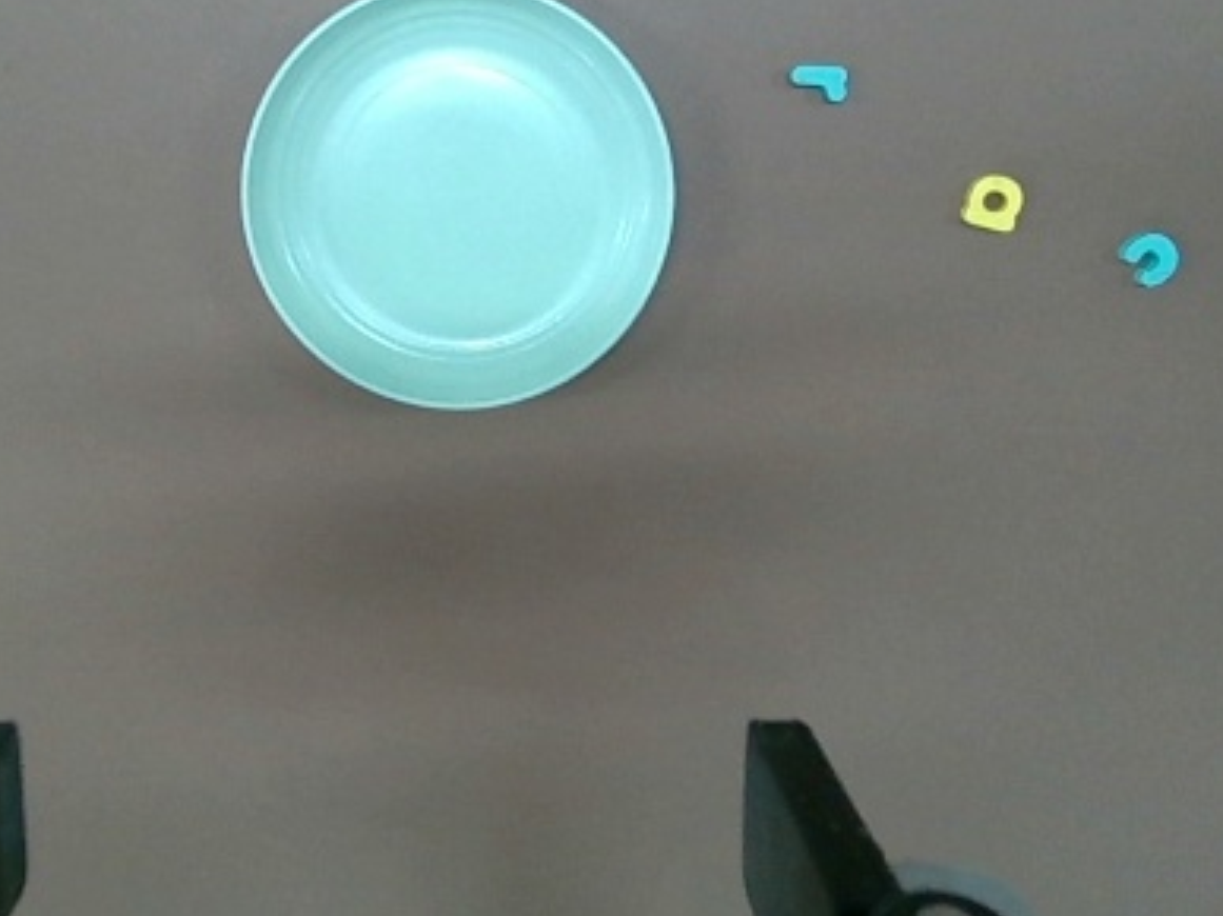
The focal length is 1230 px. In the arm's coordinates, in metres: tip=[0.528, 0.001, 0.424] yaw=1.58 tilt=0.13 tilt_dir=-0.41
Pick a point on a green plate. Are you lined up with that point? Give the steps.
Green plate: at (459, 159)
Spot straight below the gripper: (490, 232)
Error right in the image: about -0.014 m
Error up in the image: about 0.035 m
Image right, in the arm's axes = (cos(yaw), sin(yaw)) = (cos(1.58), sin(1.58)) = (-0.009, 1.000)
Image up, in the arm's axes = (-sin(yaw), cos(yaw)) = (-1.000, -0.009)
Move = error right * image right + error up * image up = -0.014 * (-0.009, 1.000) + 0.035 * (-1.000, -0.009) = (-0.035, -0.014) m
Target = tip + move = (0.528, 0.001) + (-0.035, -0.014) = (0.493, -0.013) m
Distance to move = sqrt((-0.035)^2 + (-0.014)^2) = 0.038 m
Lined up (within 0.02 m)? 0.038 >= 0.02, so no
